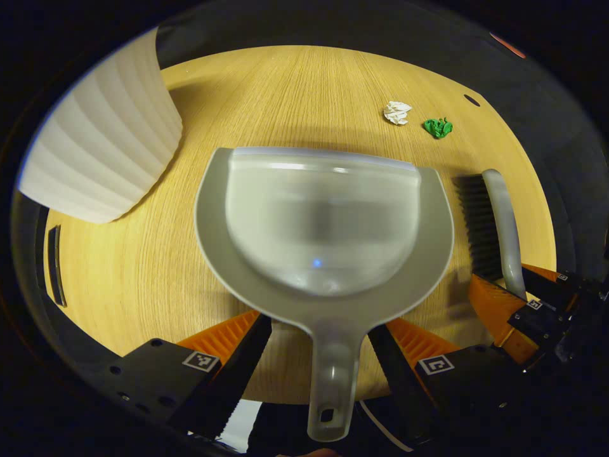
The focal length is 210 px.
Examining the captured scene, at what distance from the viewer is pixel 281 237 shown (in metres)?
0.144

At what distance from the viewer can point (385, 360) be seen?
3.45 inches

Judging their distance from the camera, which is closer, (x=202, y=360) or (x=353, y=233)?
(x=202, y=360)

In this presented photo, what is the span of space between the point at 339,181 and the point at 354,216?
3.2 centimetres

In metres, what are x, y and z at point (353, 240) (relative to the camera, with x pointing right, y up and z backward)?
(0.036, -0.010, -0.145)

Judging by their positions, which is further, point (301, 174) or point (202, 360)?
point (301, 174)

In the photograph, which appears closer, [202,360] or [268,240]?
[202,360]

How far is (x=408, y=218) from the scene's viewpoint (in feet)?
0.486

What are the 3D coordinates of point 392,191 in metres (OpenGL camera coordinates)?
(0.071, 0.035, -0.150)

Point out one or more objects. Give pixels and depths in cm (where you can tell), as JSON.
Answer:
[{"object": "broom", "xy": [495, 222]}, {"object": "grey dustpan", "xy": [323, 222], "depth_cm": 14.7}, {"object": "wooden desktop", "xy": [292, 96]}, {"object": "white ribbed garbage bin", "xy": [102, 140]}]

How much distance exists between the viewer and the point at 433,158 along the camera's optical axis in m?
0.193

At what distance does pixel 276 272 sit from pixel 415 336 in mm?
103

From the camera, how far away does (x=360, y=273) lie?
13.9cm

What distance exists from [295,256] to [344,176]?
3.06 inches

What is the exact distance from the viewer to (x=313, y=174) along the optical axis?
0.150 metres

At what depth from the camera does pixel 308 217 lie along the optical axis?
147 mm

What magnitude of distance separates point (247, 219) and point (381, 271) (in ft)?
0.355

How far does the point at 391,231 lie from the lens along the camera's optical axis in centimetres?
14.6
